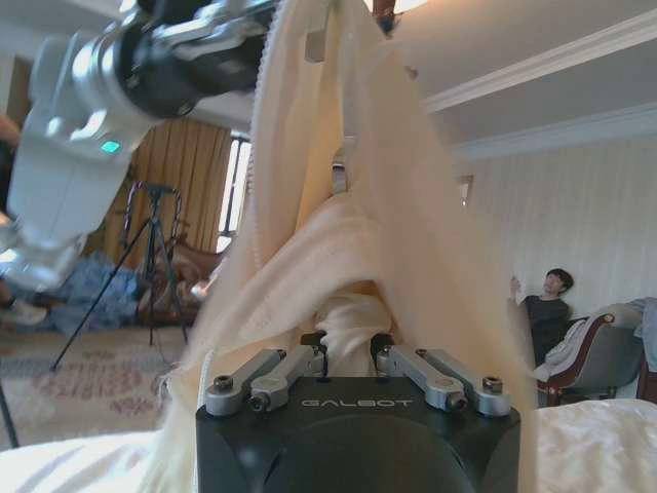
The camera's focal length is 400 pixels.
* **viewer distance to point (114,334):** 10.6 feet
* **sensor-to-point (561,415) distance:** 3.7 feet
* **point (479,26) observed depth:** 8.8 feet
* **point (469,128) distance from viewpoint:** 14.1 feet
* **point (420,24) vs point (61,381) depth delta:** 1.7 feet
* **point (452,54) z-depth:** 10.1 feet
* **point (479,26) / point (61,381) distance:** 11.2 feet
